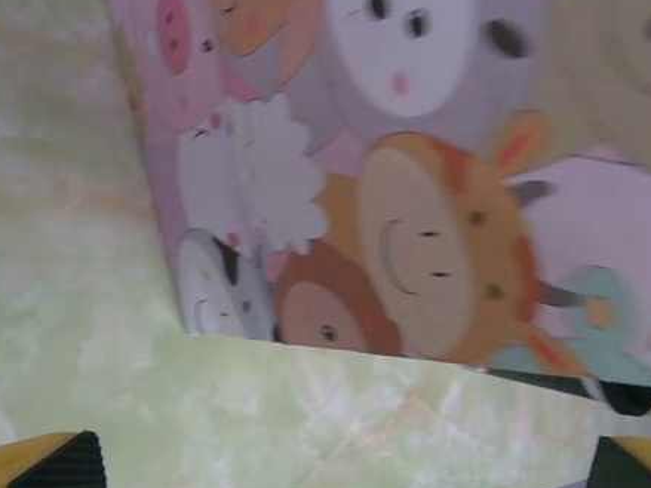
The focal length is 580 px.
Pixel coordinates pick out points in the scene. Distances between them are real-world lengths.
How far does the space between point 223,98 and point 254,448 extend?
0.15 metres

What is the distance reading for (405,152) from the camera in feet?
0.43

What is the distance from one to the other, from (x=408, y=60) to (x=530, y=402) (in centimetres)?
36.0

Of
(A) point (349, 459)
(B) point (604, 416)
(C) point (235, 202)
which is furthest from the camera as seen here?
(B) point (604, 416)

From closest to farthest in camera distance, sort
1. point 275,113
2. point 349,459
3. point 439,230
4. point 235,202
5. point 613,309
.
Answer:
1. point 613,309
2. point 439,230
3. point 275,113
4. point 235,202
5. point 349,459

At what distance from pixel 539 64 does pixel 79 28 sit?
0.569ft

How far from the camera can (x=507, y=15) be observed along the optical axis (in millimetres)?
105

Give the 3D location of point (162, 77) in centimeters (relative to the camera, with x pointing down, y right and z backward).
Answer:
(-5.8, -5.7, -20.6)

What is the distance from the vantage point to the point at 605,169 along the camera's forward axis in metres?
0.10

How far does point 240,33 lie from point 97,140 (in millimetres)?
82

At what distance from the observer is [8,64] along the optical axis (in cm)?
19.6

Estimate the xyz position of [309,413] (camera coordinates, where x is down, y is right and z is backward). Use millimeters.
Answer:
(81, -8, -278)

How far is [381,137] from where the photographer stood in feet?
0.45

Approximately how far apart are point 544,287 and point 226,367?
0.16 m

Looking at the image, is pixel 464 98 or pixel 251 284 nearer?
pixel 464 98

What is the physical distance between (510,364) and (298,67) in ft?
0.29

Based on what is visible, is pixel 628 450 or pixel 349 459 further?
pixel 349 459

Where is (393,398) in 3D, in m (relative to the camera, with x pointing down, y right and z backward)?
(0.085, 0.038, -0.319)

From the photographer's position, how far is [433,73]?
120 mm

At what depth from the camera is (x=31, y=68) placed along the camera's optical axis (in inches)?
7.89

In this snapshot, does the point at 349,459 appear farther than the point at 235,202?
Yes

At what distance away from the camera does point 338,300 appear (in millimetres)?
166

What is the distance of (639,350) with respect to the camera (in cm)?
10.8
